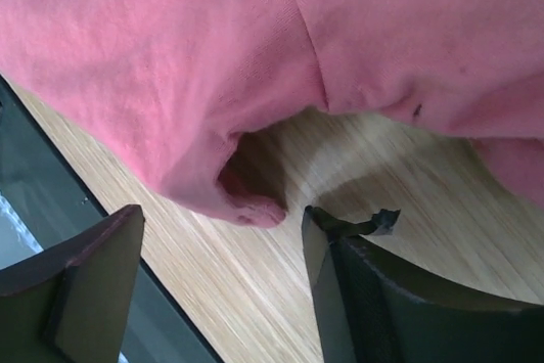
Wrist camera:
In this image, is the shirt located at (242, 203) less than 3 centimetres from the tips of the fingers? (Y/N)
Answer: Y.
